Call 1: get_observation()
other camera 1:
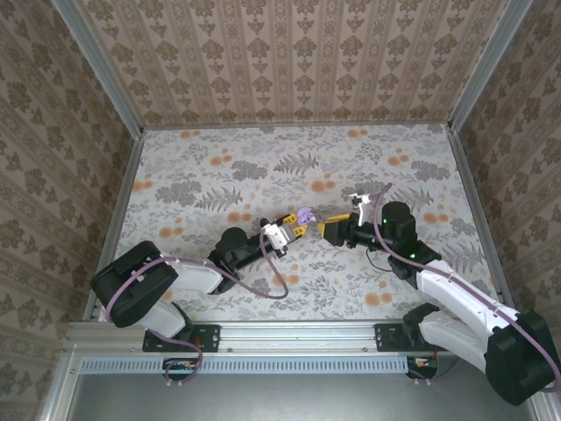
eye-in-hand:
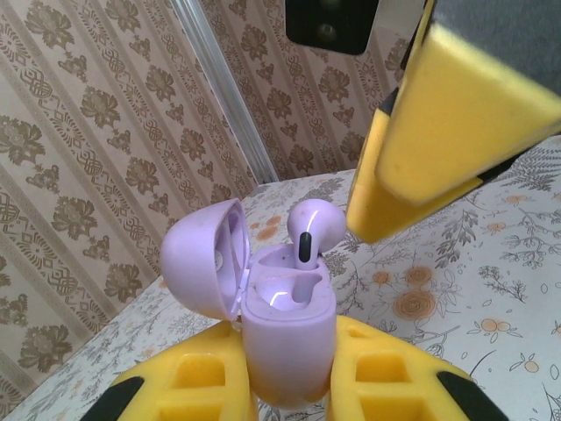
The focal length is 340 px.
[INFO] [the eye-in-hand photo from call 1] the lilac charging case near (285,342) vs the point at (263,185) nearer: lilac charging case near (285,342)
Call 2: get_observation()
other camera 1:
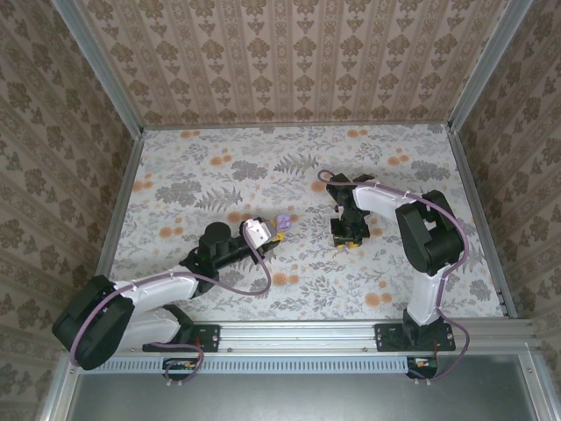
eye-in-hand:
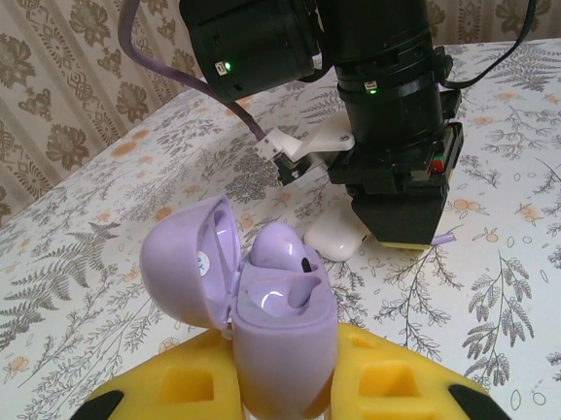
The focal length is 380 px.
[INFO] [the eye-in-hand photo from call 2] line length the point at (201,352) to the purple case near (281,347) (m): 0.019
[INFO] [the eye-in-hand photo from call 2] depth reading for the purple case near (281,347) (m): 0.064
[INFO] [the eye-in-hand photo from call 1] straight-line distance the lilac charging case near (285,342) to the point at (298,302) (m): 0.016
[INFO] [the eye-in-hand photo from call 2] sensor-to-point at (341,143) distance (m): 0.251
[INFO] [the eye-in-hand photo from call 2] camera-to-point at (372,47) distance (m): 0.199
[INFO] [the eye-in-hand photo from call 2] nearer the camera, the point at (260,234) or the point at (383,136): point at (260,234)
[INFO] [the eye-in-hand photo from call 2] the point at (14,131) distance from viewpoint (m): 0.512
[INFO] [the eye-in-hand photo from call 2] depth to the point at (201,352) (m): 0.074
